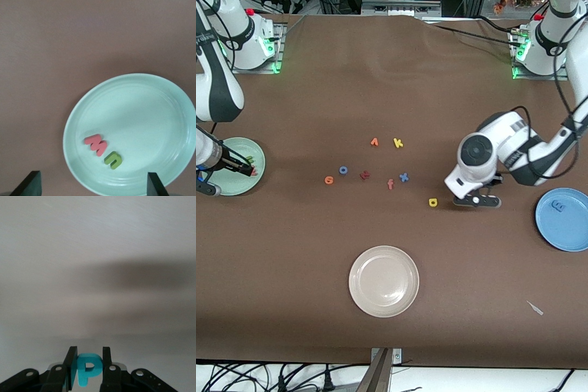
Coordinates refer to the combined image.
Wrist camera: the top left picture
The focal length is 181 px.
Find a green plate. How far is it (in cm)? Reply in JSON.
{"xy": [166, 114], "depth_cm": 26.9}
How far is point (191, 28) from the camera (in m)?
0.244
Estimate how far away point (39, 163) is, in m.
0.277
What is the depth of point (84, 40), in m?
0.232
